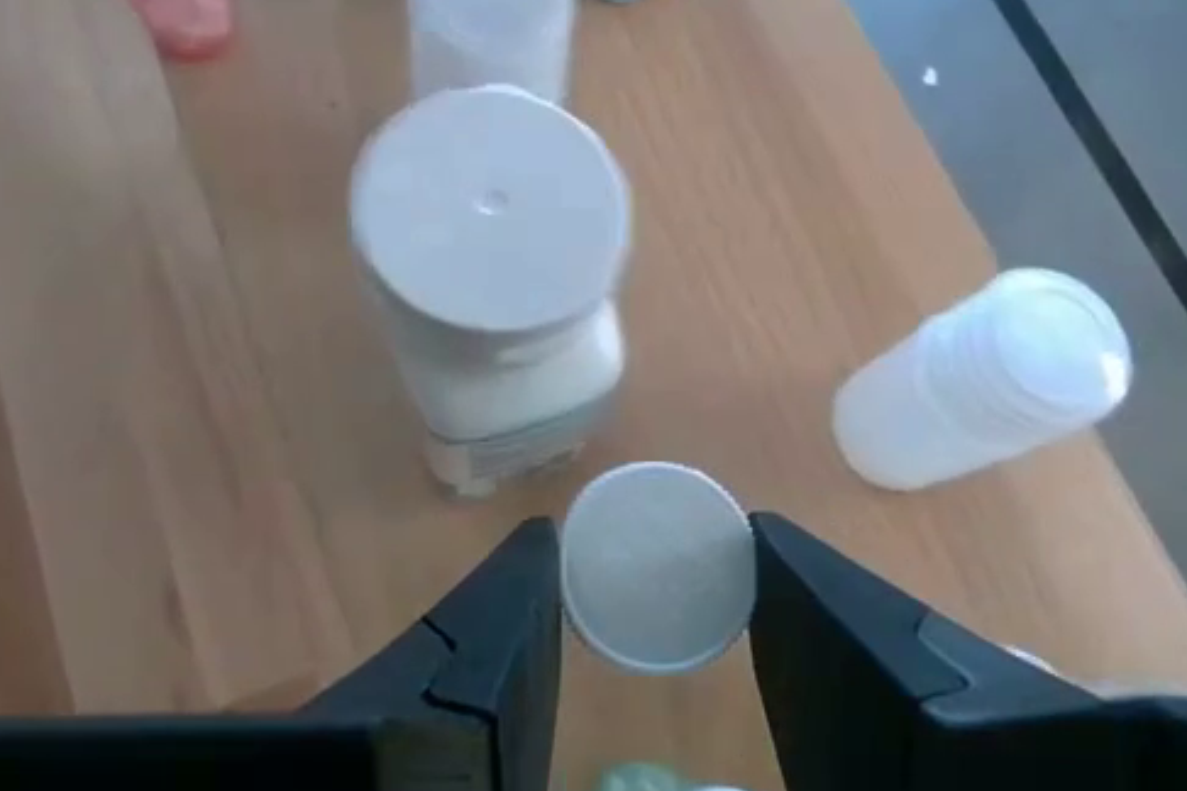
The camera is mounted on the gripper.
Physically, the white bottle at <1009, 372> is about 6.5 centimetres in length.
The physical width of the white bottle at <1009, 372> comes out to 3.1 centimetres.
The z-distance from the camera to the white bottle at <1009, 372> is 14.4 centimetres.
